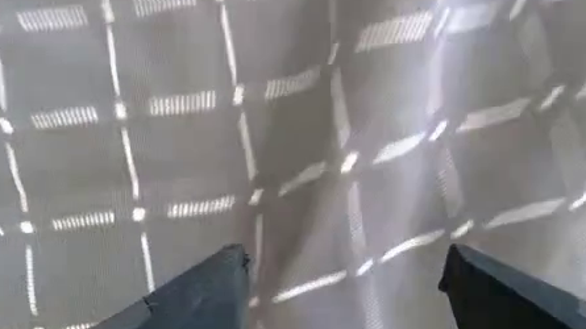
From the wrist cam's point of view, where is the cloth at (344, 112) relative to the gripper's aim, horizontally and vertically? A rough figure will do.
Answer:
Left 0 cm, up 3 cm
Measured only along the gripper's pointing direction, how far away from the fingertips is the cloth at (344, 112)? A rough figure will do.
Answer:
Around 4 cm
